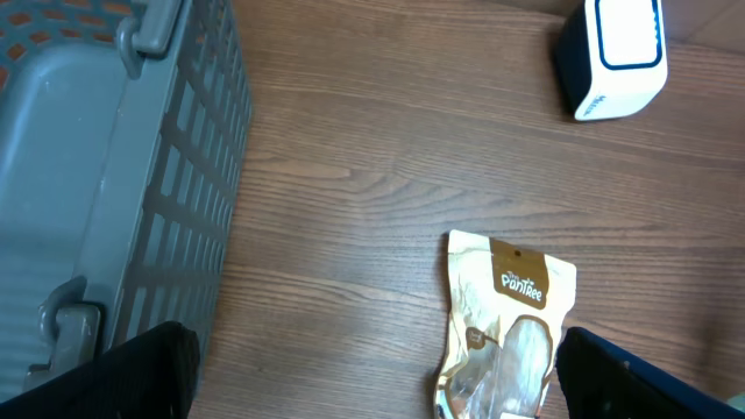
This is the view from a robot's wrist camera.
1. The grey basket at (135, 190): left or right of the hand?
Left, I think.
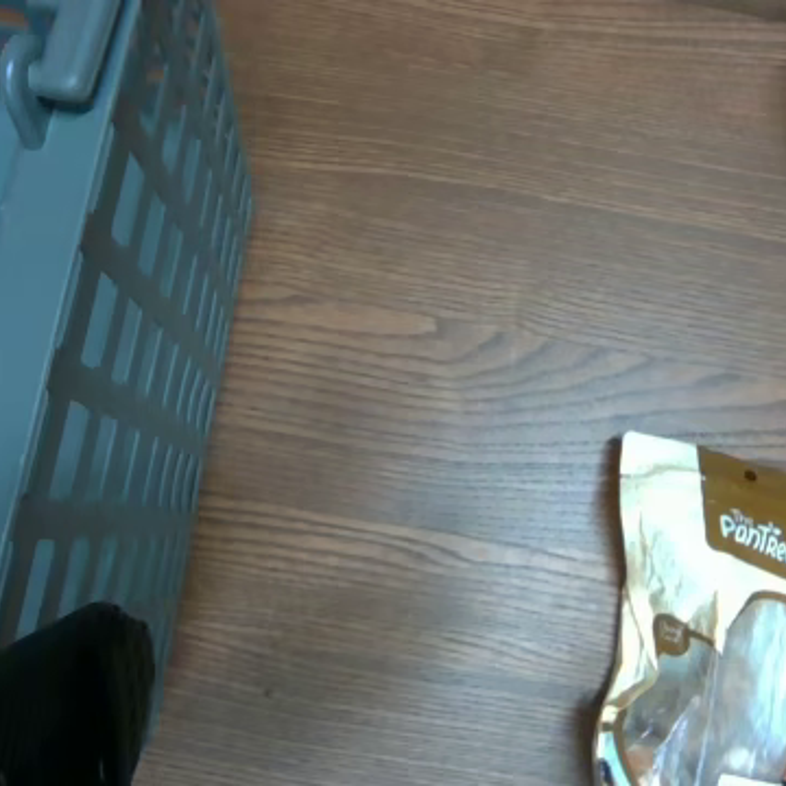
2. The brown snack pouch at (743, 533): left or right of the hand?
Right, I think.
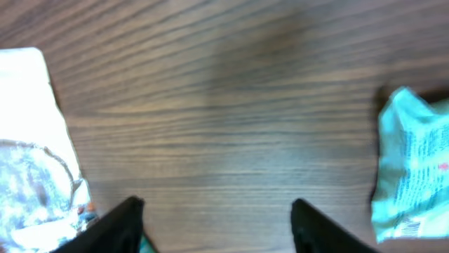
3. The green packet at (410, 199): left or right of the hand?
Right, I think.
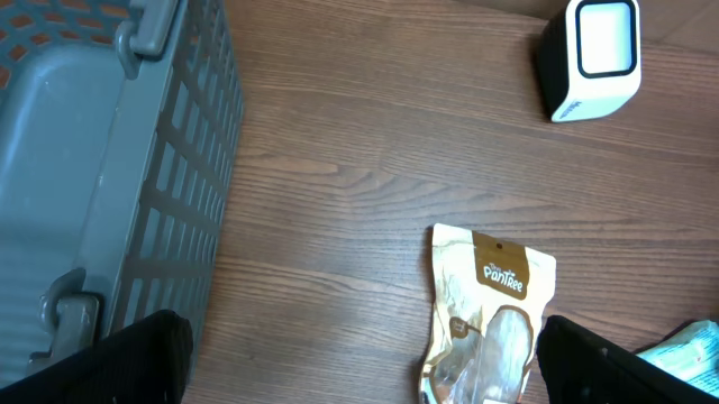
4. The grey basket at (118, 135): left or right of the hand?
Left, I think.
